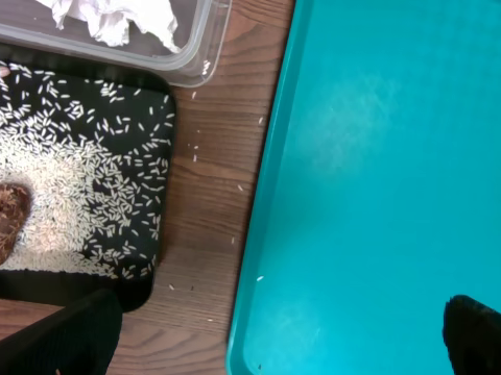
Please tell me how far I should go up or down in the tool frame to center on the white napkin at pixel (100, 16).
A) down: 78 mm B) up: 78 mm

B

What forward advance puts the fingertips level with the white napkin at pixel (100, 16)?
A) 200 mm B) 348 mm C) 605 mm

A

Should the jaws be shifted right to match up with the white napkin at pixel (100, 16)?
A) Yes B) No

B

